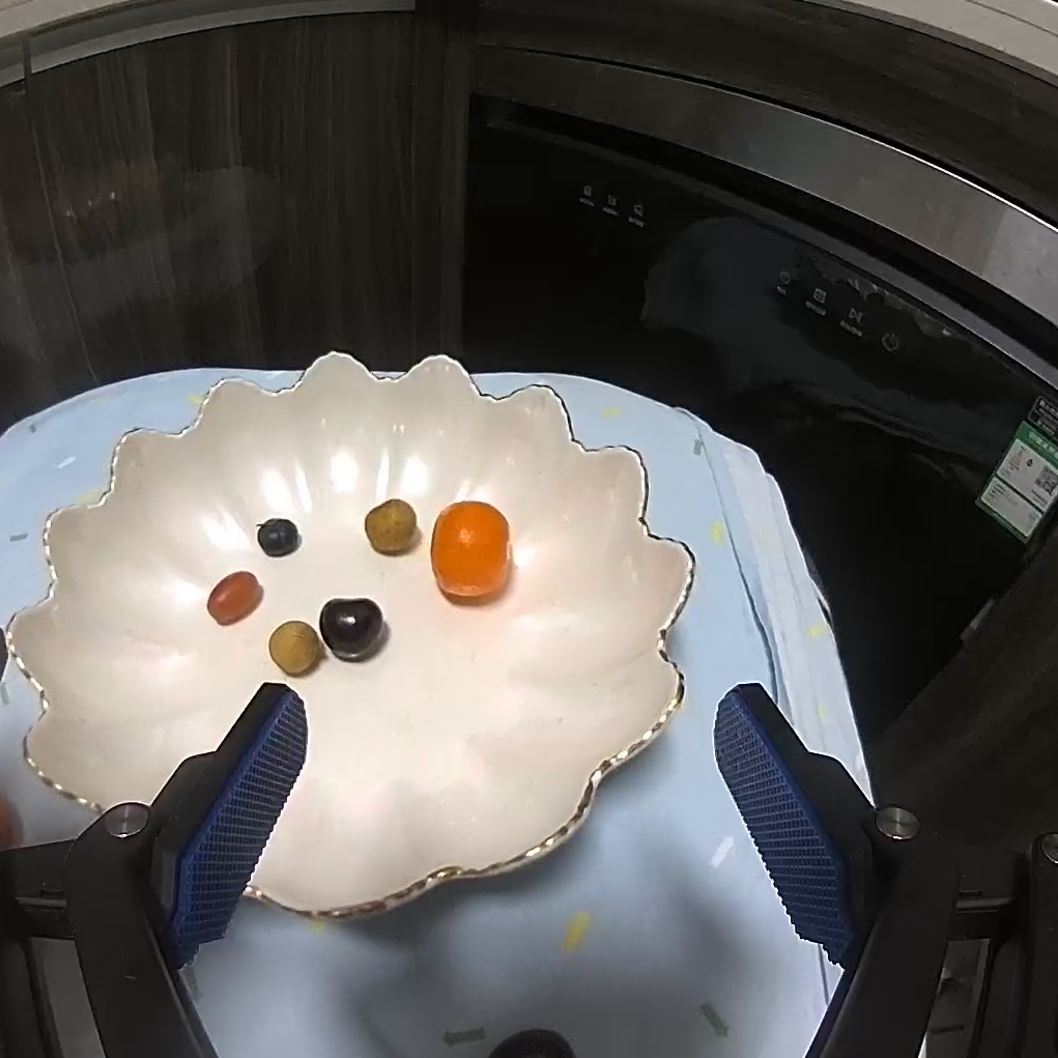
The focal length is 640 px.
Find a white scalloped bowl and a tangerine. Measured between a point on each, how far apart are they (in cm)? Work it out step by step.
White scalloped bowl: pixel (463, 750), depth ≈ 24.8 cm
Tangerine: pixel (469, 535), depth ≈ 28.2 cm
Gap in the image plane ≈ 8.7 cm
Depth gap = 28.2 - 24.8 = 3.4 cm
Distance = √(gap in the image plane² + depth gap²) = √(8.7² + 3.4²) = 9.3 cm
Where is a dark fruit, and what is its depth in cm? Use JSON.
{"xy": [348, 624], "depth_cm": 26.8}
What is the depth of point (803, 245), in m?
0.35
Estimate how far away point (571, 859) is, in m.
0.22
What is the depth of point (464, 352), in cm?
73.4
